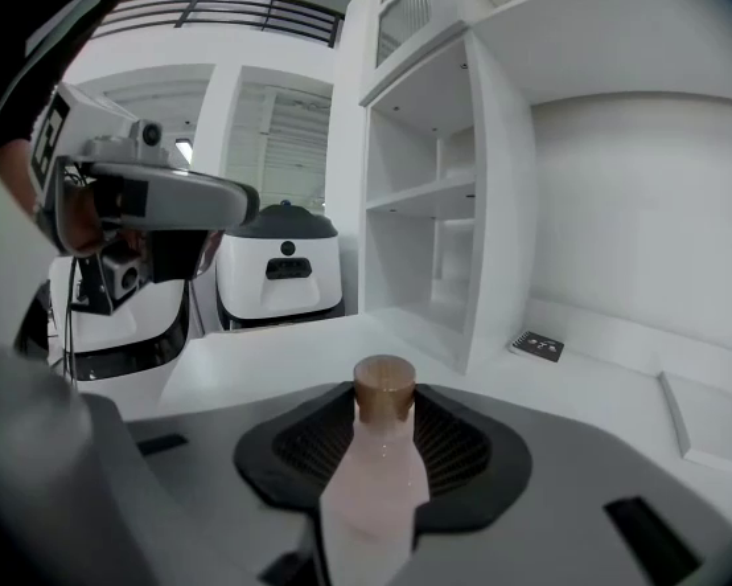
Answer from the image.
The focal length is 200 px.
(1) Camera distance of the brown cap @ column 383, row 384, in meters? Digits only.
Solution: 0.090
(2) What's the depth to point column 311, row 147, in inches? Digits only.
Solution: 108.1
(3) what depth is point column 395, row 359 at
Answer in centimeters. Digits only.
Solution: 10.5
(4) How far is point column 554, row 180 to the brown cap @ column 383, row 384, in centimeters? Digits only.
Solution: 49.0
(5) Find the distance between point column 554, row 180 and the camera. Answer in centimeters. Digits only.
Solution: 26.7
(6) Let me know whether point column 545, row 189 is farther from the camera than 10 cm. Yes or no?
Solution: Yes.
